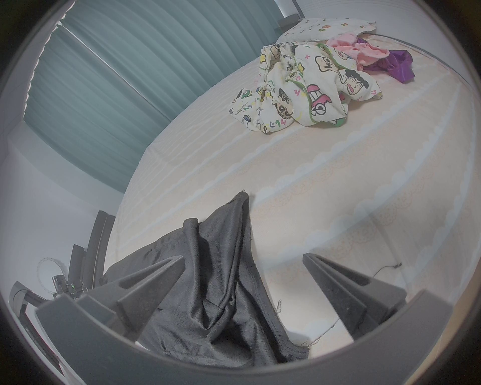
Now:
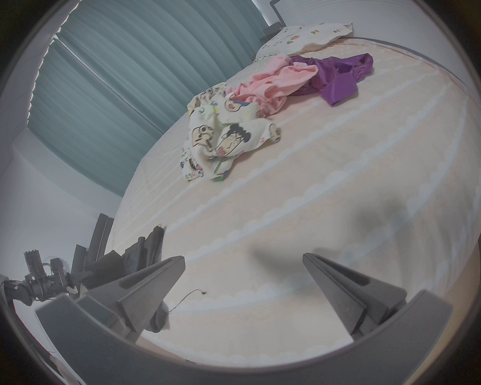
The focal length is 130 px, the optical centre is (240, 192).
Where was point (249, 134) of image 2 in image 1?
[366, 83]
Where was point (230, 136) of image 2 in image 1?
[350, 78]
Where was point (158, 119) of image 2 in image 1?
[166, 107]
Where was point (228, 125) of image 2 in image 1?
[343, 69]
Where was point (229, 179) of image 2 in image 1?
[349, 125]
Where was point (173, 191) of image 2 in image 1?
[237, 151]
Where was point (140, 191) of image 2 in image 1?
[156, 172]
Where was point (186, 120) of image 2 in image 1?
[207, 99]
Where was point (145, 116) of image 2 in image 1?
[153, 103]
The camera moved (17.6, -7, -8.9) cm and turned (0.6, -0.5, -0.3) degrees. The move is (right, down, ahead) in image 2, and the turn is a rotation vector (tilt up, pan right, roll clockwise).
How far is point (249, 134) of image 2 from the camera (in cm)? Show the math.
In image 1: (366, 83)
Lens distortion: too large to triangulate
Depth by eye ~ 19.2 cm
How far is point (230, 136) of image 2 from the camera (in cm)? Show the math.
In image 1: (350, 78)
Lens distortion: too large to triangulate
Depth by eye ~ 19.9 cm
